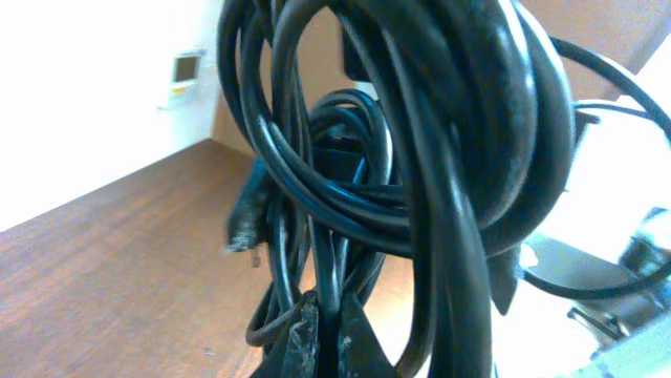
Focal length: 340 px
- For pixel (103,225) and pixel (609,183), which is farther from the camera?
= pixel (103,225)
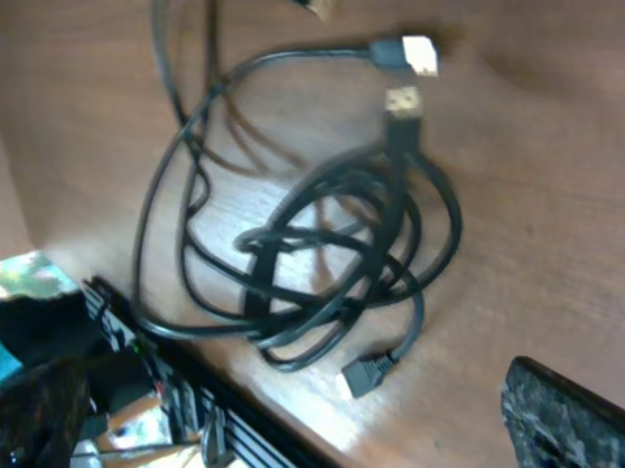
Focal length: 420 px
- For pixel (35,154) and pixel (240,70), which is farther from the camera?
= pixel (35,154)
